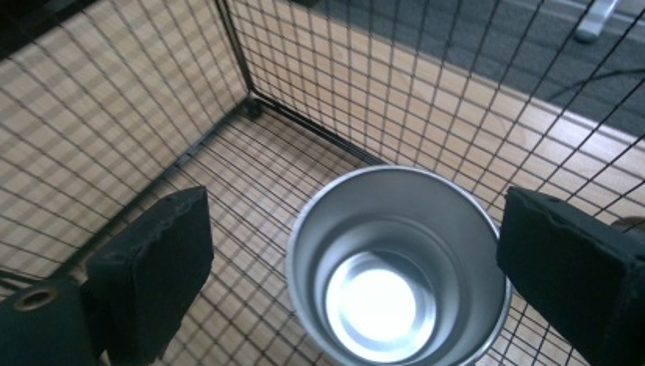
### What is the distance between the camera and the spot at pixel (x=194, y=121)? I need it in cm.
About 28.5 centimetres.

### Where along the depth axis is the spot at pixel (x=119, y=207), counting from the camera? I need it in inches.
About 9.8 inches.

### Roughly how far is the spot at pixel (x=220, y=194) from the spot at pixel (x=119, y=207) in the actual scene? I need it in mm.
About 77 millimetres.

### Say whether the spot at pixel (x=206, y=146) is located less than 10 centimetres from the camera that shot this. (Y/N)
N.

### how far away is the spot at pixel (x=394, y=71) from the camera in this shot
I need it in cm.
About 29.3 centimetres.

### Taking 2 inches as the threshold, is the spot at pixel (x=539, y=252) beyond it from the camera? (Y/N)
Y.

